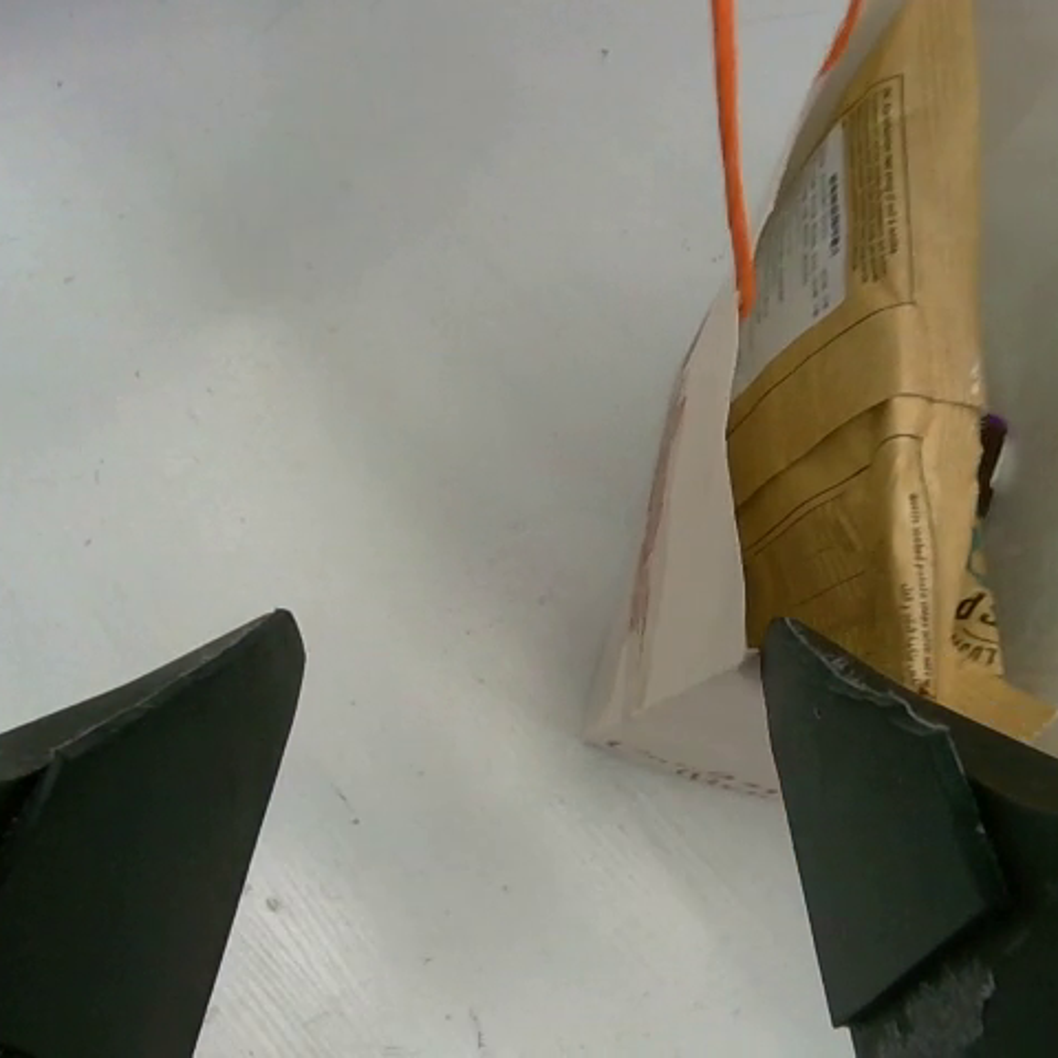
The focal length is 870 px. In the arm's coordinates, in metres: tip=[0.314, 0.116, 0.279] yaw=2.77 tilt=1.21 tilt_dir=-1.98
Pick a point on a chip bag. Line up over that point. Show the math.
Chip bag: at (856, 441)
Going straight down, the gripper lands at: (495, 759)
Gap right in the image ≈ 0.083 m
Gap up in the image ≈ 0.061 m
Image right, in the arm's axes = (cos(yaw), sin(yaw)) = (cos(2.77), sin(2.77)) = (-0.932, 0.363)
Image up, in the arm's axes = (-sin(yaw), cos(yaw)) = (-0.363, -0.932)
Move = gap right × image right + gap up × image up = 0.083 × (-0.932, 0.363) + 0.061 × (-0.363, -0.932) = (-0.099, -0.027) m
Goal = tip + move = (0.314, 0.116) + (-0.099, -0.027) = (0.215, 0.089) m
Length of the move = √((-0.099)² + (-0.027)²) = 0.103 m
Lined up before the move (within 0.02 m)? 0.103 ≥ 0.02, so no
